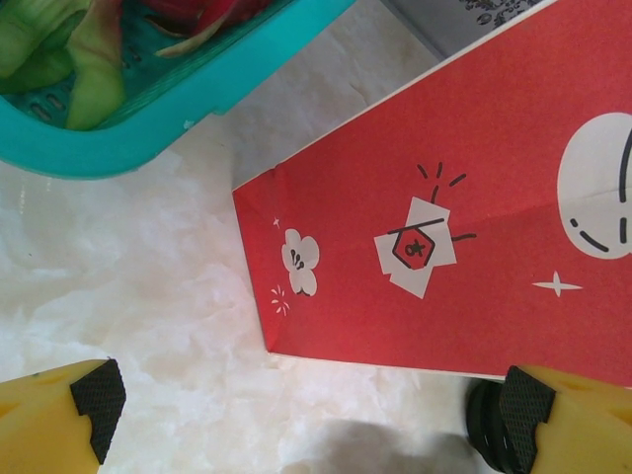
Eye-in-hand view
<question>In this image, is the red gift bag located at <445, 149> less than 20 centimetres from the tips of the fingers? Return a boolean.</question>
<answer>true</answer>
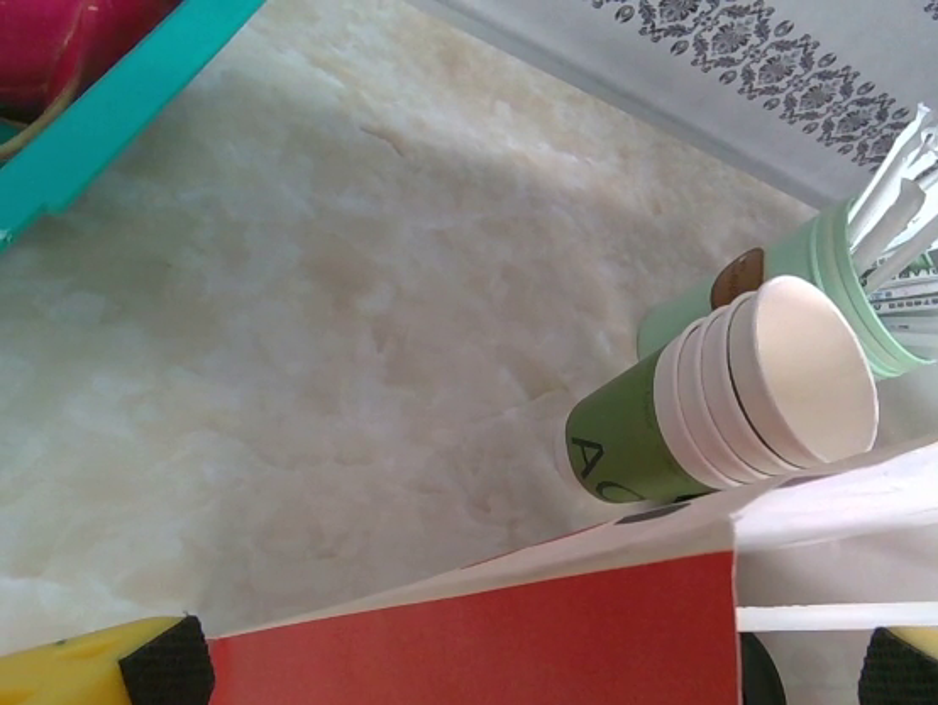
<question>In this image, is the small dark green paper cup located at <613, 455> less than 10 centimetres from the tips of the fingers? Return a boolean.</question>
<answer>false</answer>
